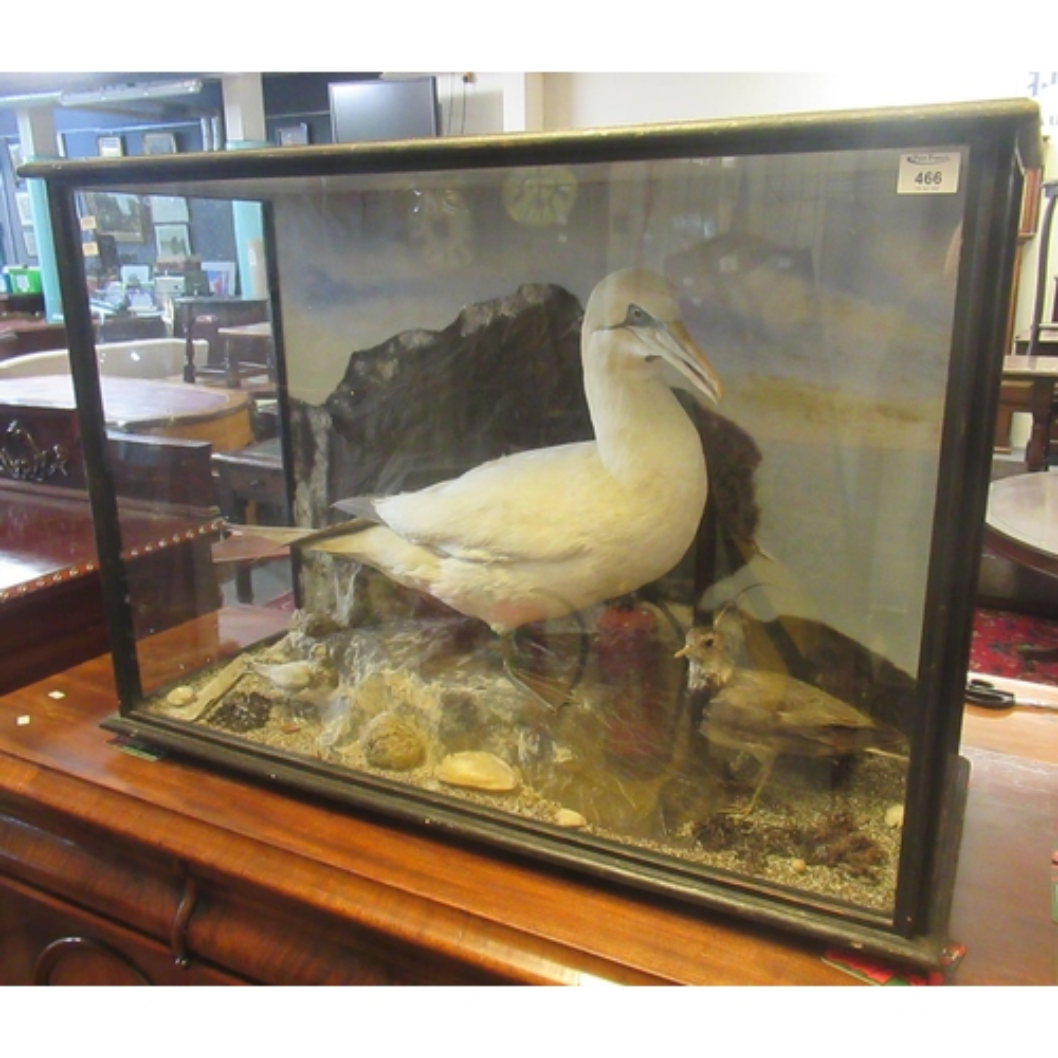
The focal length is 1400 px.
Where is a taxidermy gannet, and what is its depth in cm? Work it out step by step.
Pixel: (563, 487)
Edge pixels: (428, 593), (707, 365)
Span in pixels = sqrt((707 - 428)^2 + (593 - 365)^2) = 360 px
True span ≈ 33.7 cm
Depth = focal length * true span / span in pixels = 1400 * 33.7 / 360 = 131.1 cm
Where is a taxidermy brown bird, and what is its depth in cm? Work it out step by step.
Pixel: (773, 709)
Edge pixels: (678, 657), (898, 752)
Span in pixels = sqrt((898 - 678)^2 + (752 - 657)^2) = 240 px
True span ≈ 22.1 cm
Depth = focal length * true span / span in pixels = 1400 * 22.1 / 240 = 128.9 cm
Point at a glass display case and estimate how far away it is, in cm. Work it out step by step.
Pixel: (610, 491)
Edge pixels: (77, 365), (974, 585)
Span in pixels = sqrt((974 - 77)^2 + (585 - 365)^2) = 924 px
True span ≈ 85.7 cm
Depth = focal length * true span / span in pixels = 1400 * 85.7 / 924 = 129.8 cm
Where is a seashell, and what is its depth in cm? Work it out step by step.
Pixel: (477, 771)
Edge pixels: (439, 767), (517, 777)
Span in pixels = sqrt((517 - 439)^2 + (777 - 767)^2) = 79 px
True span ≈ 7.8 cm
Depth = focal length * true span / span in pixels = 1400 * 7.8 / 79 = 138.2 cm
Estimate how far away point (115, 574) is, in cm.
155.9
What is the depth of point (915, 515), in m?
1.196
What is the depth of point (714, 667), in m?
1.310
